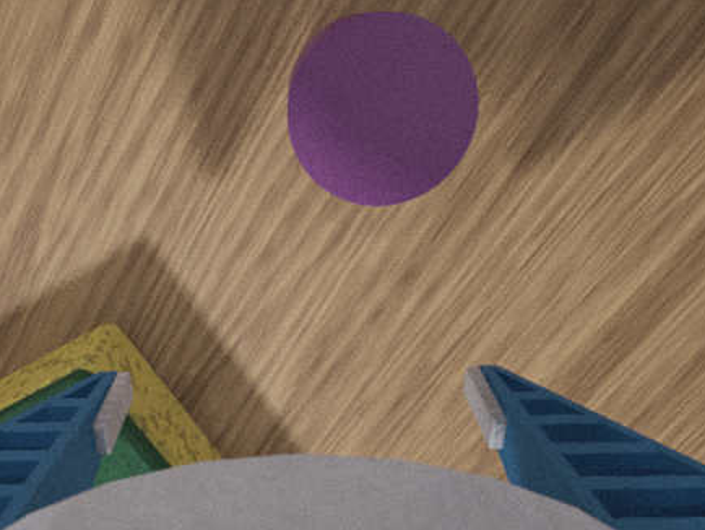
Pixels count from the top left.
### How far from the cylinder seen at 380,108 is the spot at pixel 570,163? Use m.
About 0.054 meters.

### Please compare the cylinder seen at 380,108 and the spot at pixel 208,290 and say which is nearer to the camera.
The cylinder seen at 380,108.

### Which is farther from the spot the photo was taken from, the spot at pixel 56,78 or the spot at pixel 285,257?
The spot at pixel 285,257.

